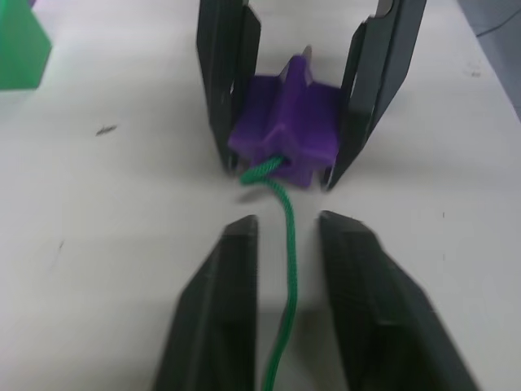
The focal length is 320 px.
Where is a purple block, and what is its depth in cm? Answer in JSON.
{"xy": [290, 114], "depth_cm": 9.2}
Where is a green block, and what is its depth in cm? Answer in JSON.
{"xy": [24, 41], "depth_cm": 13.4}
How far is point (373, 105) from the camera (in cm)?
9.1
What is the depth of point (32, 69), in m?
0.138
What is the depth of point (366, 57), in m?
0.087
